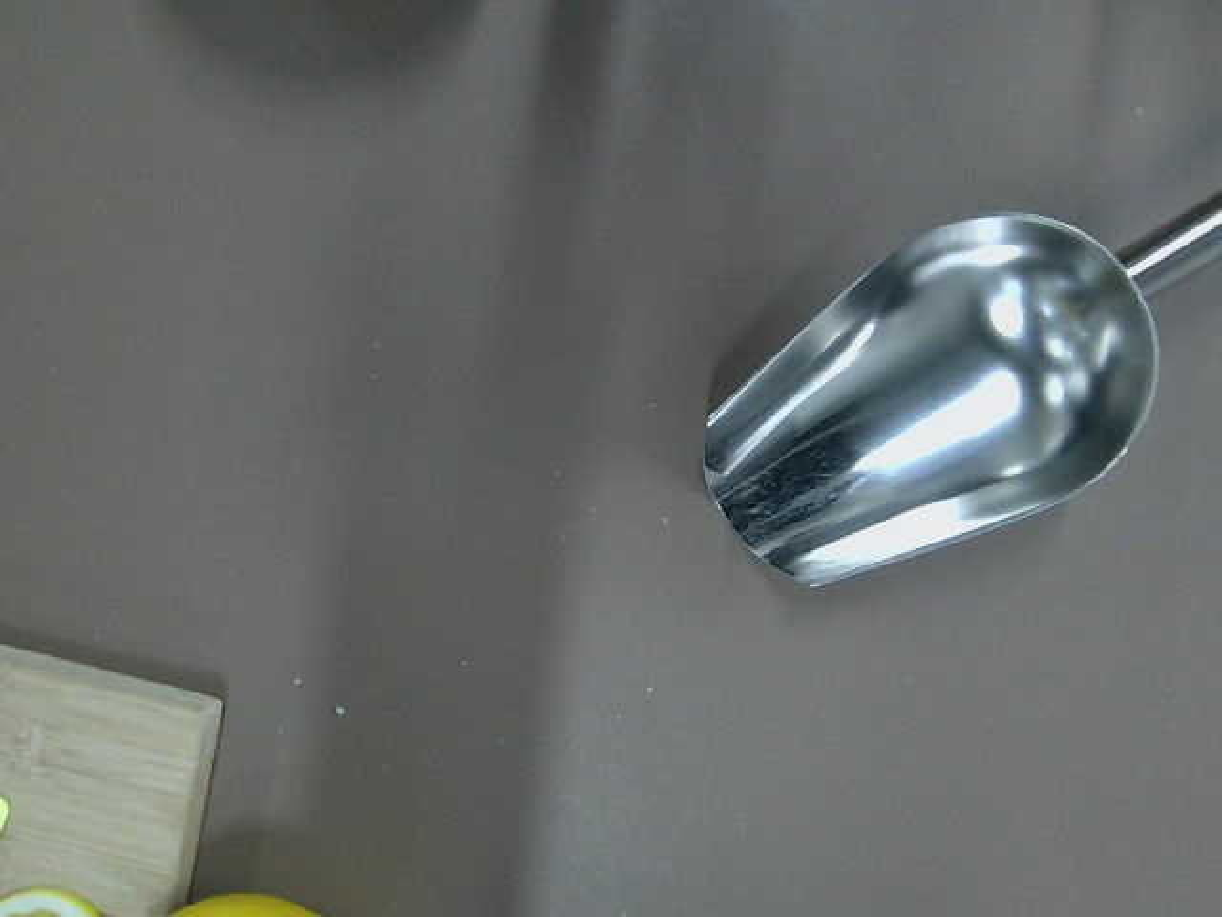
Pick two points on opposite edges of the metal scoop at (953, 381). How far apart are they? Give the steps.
Physical size ≈ 14.5 cm
Opposite edges: (706, 467), (1148, 315)
Size in pixels = sqrt((1148 - 706)^2 + (467 - 315)^2) = 467 px
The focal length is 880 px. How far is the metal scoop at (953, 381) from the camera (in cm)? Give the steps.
Depth = focal length * physical size / size in pixels = 880 * 14.5 / 467 = 27.3 cm
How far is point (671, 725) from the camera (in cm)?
32.7
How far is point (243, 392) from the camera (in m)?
0.332
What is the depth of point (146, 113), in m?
0.330
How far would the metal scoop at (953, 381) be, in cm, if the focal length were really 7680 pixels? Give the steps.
Depth = focal length * physical size / size in pixels = 7680 * 14.5 / 467 = 238.5 cm
